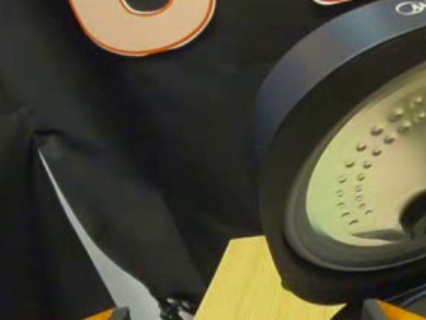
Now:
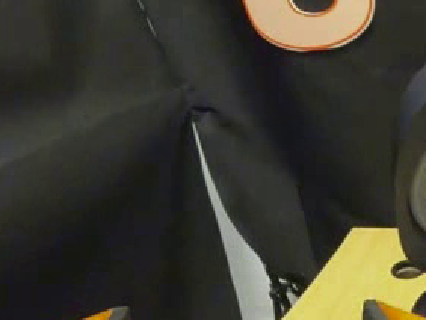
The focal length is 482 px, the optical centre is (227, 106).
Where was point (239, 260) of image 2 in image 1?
[118, 284]
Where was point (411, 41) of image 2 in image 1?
[261, 30]
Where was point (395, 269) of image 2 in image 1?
[285, 282]
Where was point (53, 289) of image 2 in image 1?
out of view
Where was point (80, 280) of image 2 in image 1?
out of view
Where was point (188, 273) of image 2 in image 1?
[68, 310]
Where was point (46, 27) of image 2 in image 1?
out of view
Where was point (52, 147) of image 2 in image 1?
out of view
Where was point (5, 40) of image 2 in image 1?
out of view
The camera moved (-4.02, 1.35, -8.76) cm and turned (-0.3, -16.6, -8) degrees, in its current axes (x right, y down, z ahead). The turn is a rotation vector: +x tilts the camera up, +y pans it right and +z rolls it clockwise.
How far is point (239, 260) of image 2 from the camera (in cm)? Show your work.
Same point in image 1: (118, 284)
Lens distortion: too large to triangulate
Estimated depth ≈ 124.7 cm
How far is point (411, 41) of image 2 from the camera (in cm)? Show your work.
Same point in image 1: (261, 30)
Lens distortion: too large to triangulate
Estimated depth ≈ 77.4 cm
